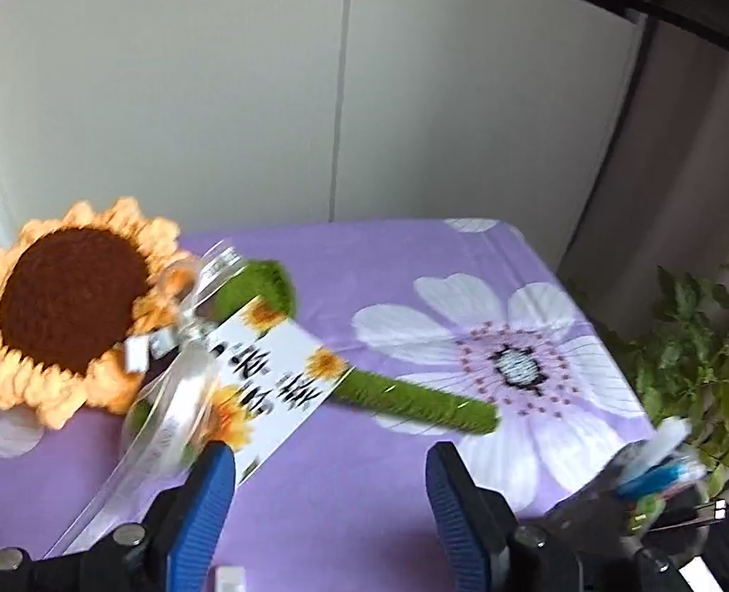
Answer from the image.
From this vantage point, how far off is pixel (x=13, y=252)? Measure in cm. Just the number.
28.2
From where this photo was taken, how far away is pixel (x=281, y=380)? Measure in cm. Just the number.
26.8
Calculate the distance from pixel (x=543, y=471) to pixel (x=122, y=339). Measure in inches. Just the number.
12.1
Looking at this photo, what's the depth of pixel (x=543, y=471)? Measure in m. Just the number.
0.267
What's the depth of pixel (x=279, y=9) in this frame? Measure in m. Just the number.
0.449
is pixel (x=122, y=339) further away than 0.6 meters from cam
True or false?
False
